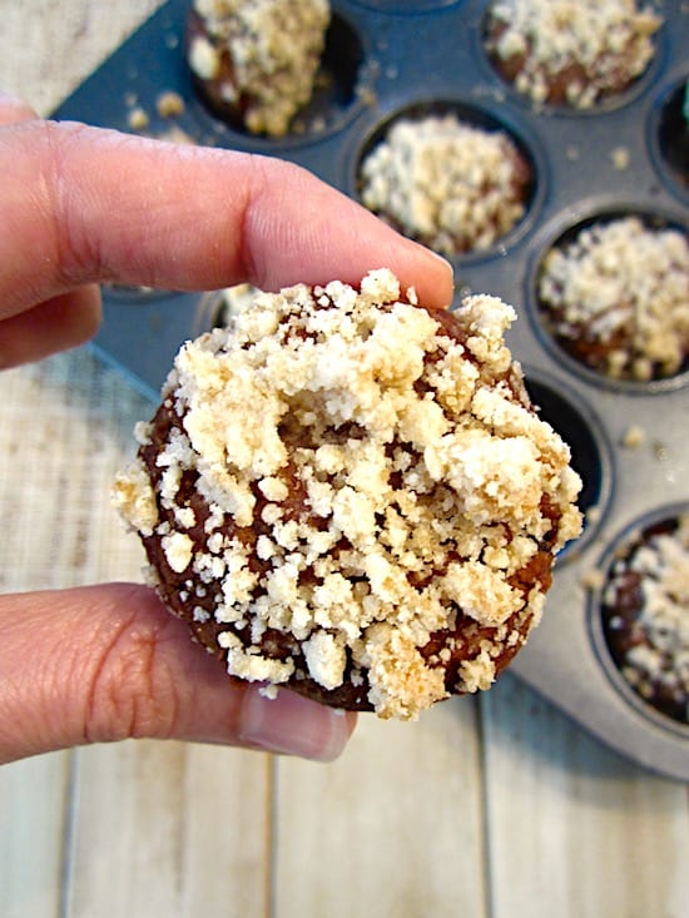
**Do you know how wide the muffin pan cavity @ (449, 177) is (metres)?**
0.047 metres

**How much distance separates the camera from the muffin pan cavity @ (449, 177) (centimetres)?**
36.4 centimetres

